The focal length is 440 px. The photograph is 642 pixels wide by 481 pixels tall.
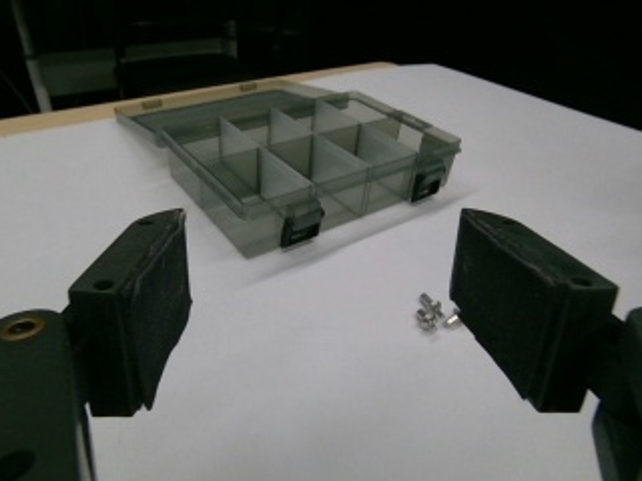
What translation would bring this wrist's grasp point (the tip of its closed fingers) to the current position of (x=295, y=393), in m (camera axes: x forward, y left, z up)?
(0.088, 0.015, -0.069)

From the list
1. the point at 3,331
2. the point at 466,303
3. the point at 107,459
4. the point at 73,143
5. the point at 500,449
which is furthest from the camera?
the point at 73,143

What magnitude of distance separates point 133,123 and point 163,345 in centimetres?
34.9

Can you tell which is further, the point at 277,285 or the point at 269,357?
the point at 277,285

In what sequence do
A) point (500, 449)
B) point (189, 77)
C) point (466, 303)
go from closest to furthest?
point (466, 303) < point (500, 449) < point (189, 77)

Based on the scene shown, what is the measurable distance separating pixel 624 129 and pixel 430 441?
1.663 feet

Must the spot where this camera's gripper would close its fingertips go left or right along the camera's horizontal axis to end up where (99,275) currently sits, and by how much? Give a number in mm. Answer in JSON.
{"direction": "left", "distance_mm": 41}

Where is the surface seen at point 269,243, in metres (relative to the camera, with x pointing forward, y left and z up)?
(0.273, 0.033, -0.002)

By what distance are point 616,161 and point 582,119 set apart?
0.394 feet

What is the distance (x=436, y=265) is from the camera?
286 mm

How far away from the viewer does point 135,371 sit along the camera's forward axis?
0.240ft

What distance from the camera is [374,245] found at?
0.978ft

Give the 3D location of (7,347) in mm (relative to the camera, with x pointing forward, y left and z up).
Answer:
(62, 47, -16)

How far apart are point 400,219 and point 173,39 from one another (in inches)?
52.57

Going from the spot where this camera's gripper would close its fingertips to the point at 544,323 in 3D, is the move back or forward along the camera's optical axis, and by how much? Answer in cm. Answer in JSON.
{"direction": "back", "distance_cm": 3.7}

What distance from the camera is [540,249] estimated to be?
0.084 metres

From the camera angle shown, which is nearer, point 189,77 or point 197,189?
point 197,189

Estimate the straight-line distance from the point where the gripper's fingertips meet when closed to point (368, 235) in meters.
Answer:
0.196

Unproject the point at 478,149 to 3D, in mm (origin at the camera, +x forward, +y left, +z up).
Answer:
(442, -155, 91)

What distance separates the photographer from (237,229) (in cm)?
27.1

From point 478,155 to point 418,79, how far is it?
0.788 ft

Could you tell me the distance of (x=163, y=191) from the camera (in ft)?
1.076

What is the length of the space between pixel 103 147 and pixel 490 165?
35.4 centimetres

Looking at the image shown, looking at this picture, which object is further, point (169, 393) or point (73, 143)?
point (73, 143)

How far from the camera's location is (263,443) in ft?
0.588

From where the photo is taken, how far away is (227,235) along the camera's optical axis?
287mm

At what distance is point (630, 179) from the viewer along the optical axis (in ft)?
1.361
